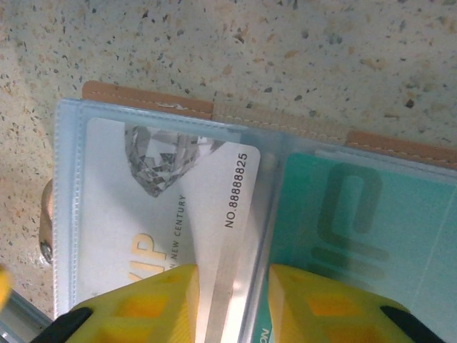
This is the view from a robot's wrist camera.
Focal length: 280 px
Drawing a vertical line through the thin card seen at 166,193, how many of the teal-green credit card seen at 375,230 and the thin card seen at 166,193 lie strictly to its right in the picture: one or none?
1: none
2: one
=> 2: one
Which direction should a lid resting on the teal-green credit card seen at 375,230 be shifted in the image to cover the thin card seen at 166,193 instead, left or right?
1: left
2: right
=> 1: left
